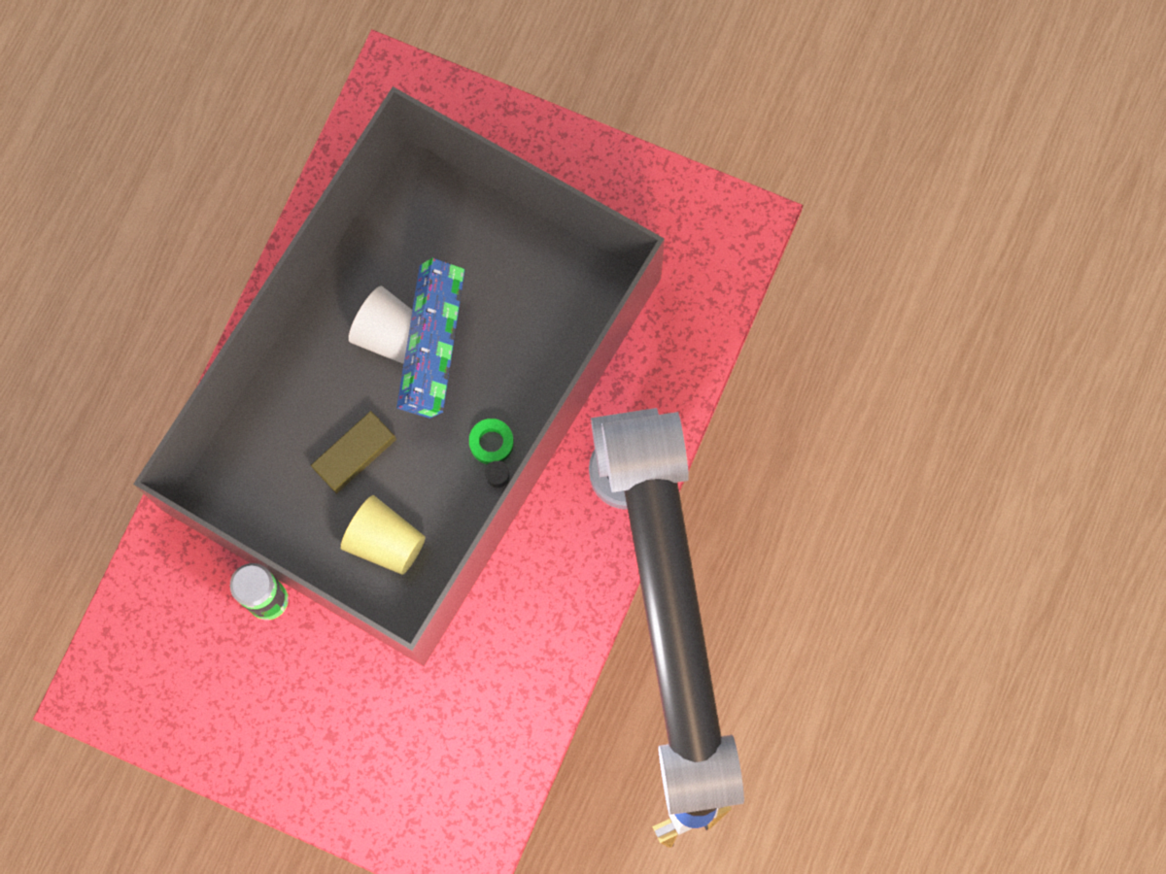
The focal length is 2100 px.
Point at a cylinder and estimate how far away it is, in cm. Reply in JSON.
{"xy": [497, 474], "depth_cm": 270.5}
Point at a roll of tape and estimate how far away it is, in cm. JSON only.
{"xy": [486, 428], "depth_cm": 272.5}
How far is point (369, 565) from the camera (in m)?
2.706
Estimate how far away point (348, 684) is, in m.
2.675
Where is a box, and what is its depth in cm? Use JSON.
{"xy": [430, 338], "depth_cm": 265.9}
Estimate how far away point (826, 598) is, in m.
3.319
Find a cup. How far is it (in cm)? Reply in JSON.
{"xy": [382, 537], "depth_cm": 263.9}
